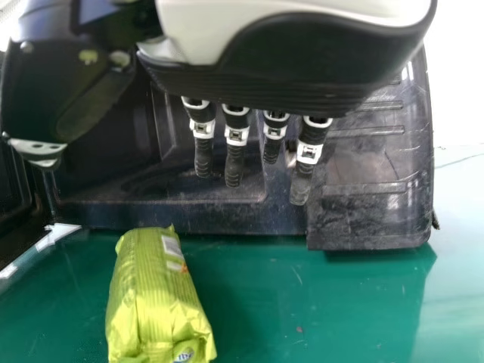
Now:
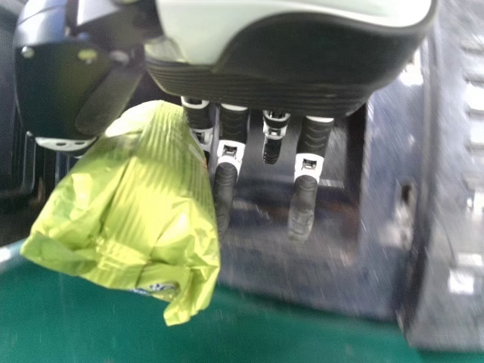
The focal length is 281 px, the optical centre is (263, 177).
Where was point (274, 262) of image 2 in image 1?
[214, 209]
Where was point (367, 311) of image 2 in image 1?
[284, 232]
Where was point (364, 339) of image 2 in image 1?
[284, 252]
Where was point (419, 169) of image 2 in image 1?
[295, 127]
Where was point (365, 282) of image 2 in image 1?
[277, 211]
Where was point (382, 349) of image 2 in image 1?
[295, 257]
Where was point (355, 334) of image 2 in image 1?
[277, 249]
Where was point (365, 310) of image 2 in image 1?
[283, 231]
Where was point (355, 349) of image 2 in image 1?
[277, 259]
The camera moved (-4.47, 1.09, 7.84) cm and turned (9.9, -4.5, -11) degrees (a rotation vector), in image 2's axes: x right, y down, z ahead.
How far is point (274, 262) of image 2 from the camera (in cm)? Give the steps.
Match in image 1: (214, 209)
Lens distortion: small
Corrected for the turn = (214, 209) rotated by (-9.9, 4.5, 11) degrees = (225, 251)
Parallax in x = 225 - 274 = -49 px
Pixels from centre = 225 - 263 = -38 px
Depth = (focal length × move right - pixels from centre × move ahead) / parallax = (281 × (-4.47) - (-38) × 7.84) / (-49) = (-1256.07 - (-297.92)) / (-49) = -958.15 / (-49) = 19.6 cm
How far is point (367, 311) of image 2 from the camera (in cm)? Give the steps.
Match in image 1: (284, 232)
Lens distortion: too large to triangulate
Depth by eye ≈ 17.2 cm
